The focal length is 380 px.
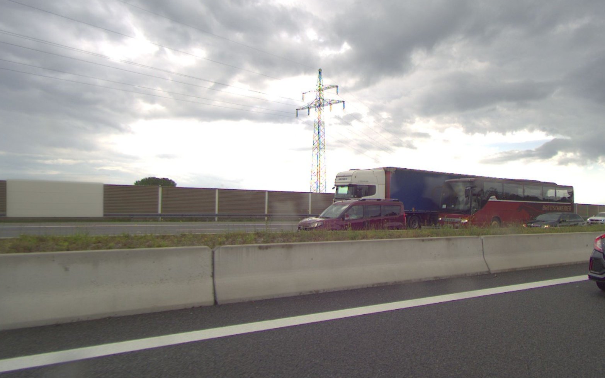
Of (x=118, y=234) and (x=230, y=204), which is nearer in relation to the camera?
(x=118, y=234)

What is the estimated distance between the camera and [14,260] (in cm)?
465

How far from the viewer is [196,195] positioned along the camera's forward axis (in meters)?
36.0

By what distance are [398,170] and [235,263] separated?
797 inches

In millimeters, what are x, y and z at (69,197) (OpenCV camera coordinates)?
(-18473, 706, 31592)

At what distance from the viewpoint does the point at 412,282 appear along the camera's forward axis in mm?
6967

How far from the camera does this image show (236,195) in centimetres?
3767

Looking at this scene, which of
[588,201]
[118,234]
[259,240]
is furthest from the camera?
[588,201]

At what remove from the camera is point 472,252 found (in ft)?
26.8

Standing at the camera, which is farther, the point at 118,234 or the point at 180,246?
the point at 118,234

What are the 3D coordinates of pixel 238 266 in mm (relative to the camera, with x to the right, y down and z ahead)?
(-953, 1128, 5811)

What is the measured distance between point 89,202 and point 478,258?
32.1m

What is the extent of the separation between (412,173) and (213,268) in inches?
846

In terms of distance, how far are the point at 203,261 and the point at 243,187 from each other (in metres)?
32.7

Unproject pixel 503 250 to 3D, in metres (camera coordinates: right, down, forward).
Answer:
(4.77, 1.40, 8.67)

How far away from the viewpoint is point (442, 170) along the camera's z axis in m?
26.4

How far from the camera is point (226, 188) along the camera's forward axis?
37.2 meters

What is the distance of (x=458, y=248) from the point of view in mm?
8002

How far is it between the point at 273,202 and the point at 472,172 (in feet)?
64.6

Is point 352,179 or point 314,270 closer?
point 314,270

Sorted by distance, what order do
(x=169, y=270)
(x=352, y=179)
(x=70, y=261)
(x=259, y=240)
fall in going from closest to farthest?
(x=70, y=261), (x=169, y=270), (x=259, y=240), (x=352, y=179)

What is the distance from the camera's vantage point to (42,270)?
4.75 metres

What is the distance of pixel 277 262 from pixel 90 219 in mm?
24699
